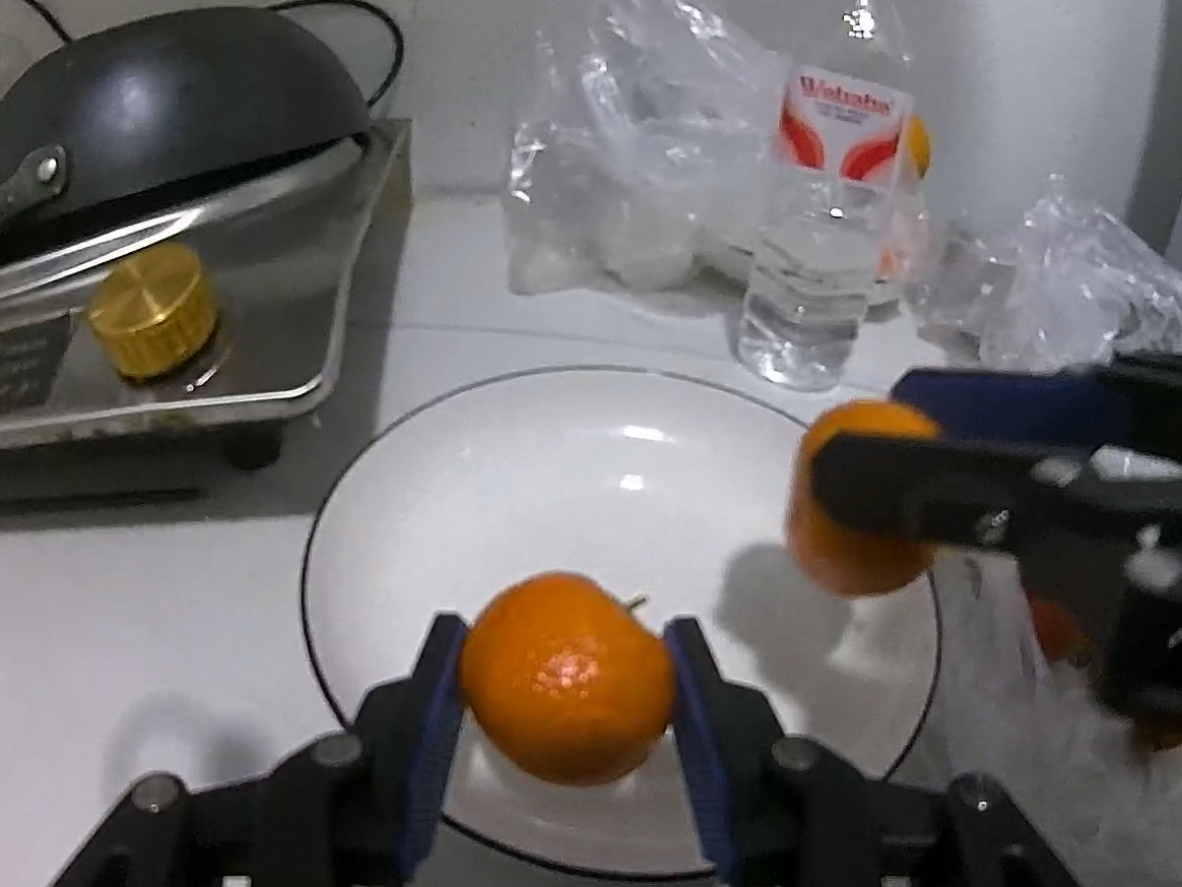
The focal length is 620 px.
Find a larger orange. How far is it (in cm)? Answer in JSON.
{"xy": [563, 678], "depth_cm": 9.2}
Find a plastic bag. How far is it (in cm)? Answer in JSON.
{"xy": [647, 110], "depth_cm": 27.5}
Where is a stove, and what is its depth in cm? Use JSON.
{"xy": [269, 229], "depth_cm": 21.6}
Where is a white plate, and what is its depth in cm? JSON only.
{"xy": [642, 481], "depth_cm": 22.0}
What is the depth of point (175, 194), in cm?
22.9
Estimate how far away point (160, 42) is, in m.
0.22
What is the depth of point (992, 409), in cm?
11.4
